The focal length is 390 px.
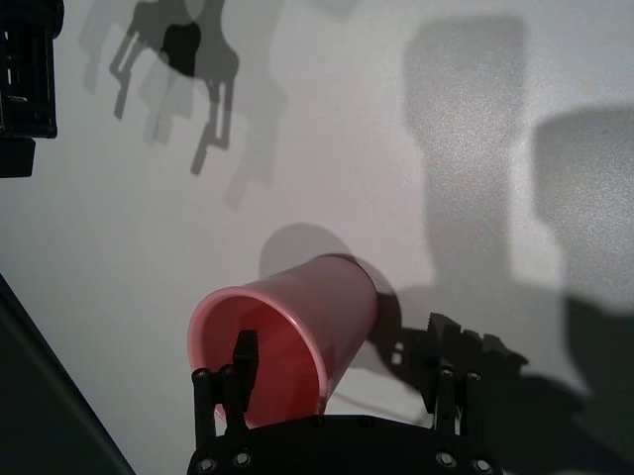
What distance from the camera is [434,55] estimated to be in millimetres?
176

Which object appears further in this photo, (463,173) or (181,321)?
(181,321)

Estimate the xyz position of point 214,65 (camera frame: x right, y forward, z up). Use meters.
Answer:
(-0.060, 0.234, 0.104)

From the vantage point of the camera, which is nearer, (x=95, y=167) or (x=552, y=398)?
(x=552, y=398)

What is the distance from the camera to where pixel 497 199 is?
0.175 metres

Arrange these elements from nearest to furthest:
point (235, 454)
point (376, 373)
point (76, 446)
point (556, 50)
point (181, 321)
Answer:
1. point (235, 454)
2. point (556, 50)
3. point (376, 373)
4. point (181, 321)
5. point (76, 446)

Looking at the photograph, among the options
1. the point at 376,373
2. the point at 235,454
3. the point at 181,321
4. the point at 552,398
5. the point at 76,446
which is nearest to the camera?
the point at 235,454

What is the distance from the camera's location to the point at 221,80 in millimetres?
234

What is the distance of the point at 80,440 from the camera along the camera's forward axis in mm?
781

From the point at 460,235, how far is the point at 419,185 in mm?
31

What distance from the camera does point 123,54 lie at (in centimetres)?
26.9

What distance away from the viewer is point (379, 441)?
105 mm

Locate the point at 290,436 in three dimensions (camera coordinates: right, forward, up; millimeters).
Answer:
(-6, 107, -56)

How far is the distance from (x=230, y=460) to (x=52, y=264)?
13.95 inches

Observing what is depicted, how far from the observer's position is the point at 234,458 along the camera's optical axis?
0.101 m

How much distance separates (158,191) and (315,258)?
0.437 ft

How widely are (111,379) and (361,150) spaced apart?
0.320 meters

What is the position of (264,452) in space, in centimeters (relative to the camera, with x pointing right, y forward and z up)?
(-1.3, 10.2, -5.7)

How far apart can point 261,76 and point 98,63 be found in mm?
147

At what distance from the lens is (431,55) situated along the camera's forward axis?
0.176m

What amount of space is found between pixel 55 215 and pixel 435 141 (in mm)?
336

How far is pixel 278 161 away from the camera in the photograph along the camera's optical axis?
226mm

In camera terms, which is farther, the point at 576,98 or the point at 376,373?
the point at 376,373
